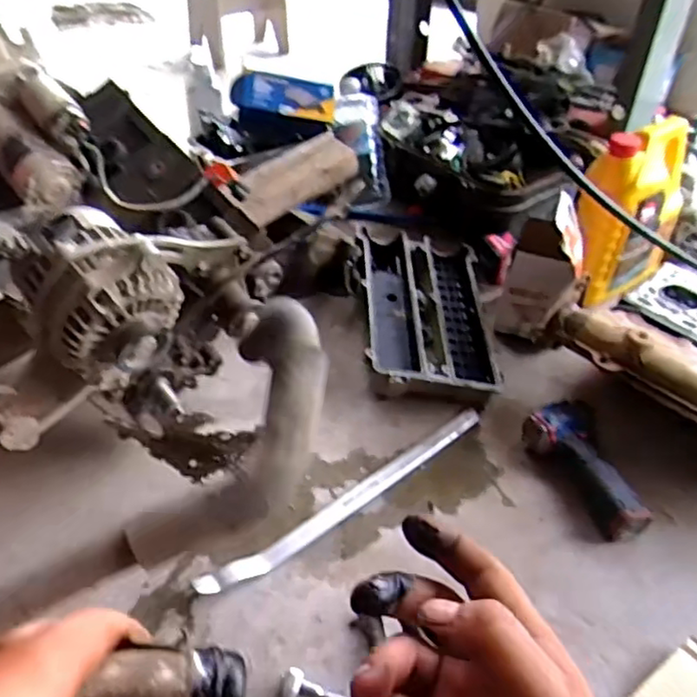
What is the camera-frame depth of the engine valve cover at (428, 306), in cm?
110.2
